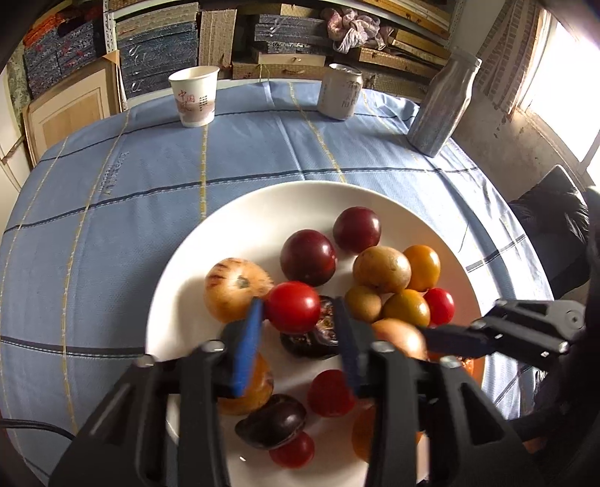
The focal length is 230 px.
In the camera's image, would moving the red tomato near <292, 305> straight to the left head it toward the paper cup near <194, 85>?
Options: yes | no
yes
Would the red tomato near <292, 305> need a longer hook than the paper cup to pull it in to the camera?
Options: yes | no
no
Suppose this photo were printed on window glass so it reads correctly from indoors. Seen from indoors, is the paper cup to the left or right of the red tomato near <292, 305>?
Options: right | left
left
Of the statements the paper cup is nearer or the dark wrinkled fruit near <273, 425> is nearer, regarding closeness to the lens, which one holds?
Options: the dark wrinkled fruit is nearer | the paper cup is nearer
the dark wrinkled fruit is nearer
